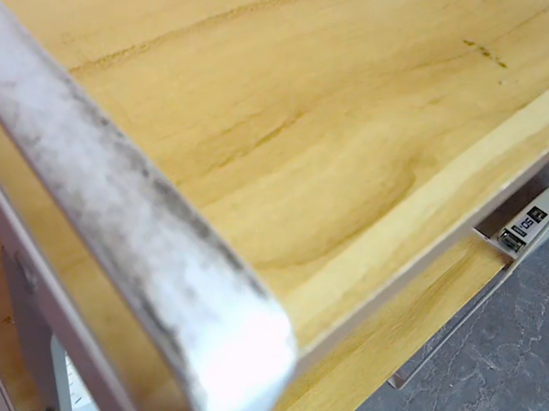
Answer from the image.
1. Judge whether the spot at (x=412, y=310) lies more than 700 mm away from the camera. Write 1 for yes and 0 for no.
0
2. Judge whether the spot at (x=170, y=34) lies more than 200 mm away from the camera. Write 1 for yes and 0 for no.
0
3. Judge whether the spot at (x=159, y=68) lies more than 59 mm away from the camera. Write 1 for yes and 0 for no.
1
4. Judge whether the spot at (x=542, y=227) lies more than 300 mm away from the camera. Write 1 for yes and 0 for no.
1
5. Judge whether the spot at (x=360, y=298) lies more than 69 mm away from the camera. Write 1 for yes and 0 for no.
1
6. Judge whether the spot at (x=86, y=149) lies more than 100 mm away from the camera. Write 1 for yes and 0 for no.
0
